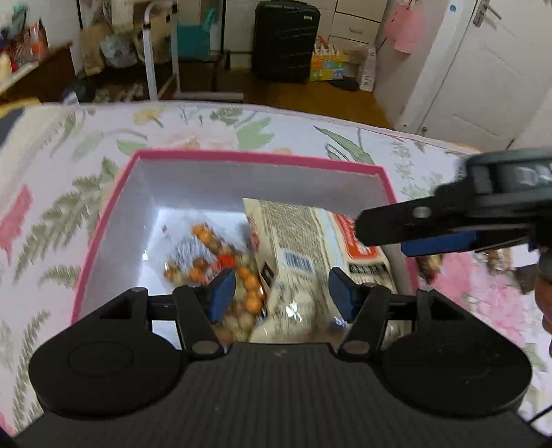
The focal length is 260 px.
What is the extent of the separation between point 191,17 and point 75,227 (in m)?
1.597

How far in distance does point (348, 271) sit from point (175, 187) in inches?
8.71

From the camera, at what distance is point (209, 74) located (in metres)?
1.308

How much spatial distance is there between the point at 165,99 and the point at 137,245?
104.0cm

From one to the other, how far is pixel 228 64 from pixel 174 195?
156.1 cm

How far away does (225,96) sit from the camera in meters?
1.222

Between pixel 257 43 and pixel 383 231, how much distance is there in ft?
4.935

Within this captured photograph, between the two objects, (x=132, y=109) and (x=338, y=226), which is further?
(x=132, y=109)

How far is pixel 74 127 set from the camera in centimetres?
43.2

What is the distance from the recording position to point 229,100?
4.039 feet

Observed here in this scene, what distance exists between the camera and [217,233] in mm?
321

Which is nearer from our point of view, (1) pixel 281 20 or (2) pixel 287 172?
(2) pixel 287 172

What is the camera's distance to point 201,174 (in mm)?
282

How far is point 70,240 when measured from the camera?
0.274 metres

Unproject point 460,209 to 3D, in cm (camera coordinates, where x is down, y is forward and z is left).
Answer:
(-0.1, 8.1, -7.0)

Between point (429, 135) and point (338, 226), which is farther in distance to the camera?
point (429, 135)

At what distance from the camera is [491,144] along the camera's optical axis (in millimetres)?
1262

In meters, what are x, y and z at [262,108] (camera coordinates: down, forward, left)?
(-0.218, 0.513, 0.035)

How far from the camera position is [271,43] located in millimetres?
1245

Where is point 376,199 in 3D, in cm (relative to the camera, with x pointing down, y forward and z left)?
(-1.5, 28.8, -11.5)

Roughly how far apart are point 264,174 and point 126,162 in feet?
0.859

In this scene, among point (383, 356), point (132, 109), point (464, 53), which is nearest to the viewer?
point (383, 356)

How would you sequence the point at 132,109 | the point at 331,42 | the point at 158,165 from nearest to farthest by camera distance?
the point at 158,165 → the point at 132,109 → the point at 331,42
